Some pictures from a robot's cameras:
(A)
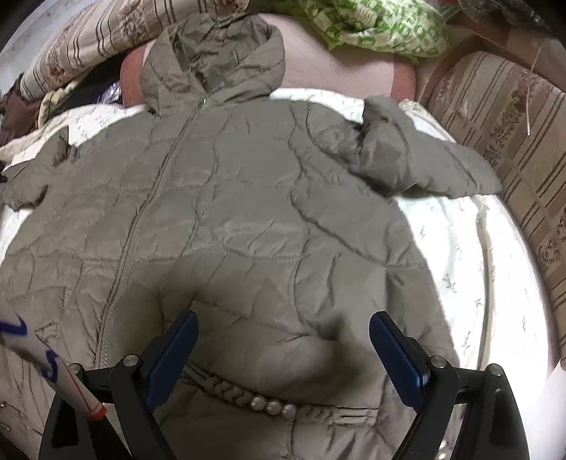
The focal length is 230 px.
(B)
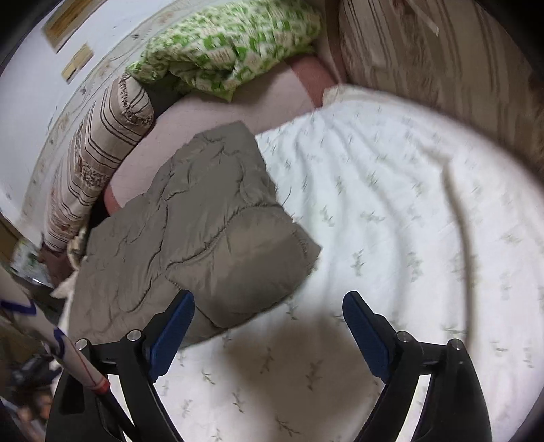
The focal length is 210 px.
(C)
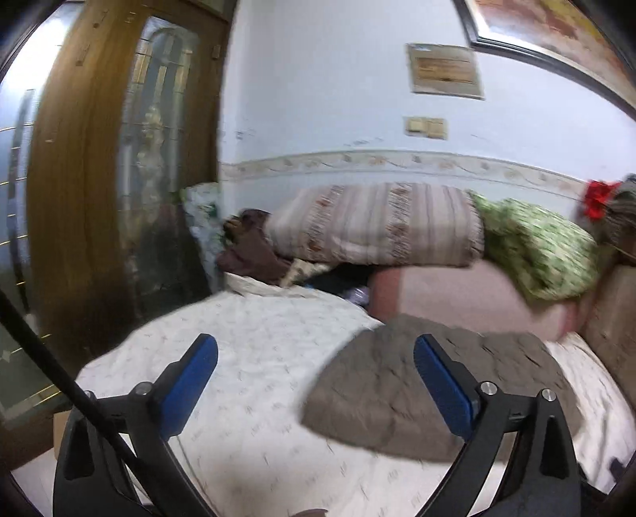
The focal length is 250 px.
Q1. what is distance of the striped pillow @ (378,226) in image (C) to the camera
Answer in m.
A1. That's 0.749 meters.

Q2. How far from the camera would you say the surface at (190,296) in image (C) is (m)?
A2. Looks like 1.111 meters.

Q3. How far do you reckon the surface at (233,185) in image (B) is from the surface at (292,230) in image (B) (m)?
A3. About 0.067 meters apart.

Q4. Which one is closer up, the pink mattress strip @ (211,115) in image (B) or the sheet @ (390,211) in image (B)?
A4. The sheet, I think.

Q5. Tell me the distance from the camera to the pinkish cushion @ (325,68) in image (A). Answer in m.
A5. 0.441 meters.

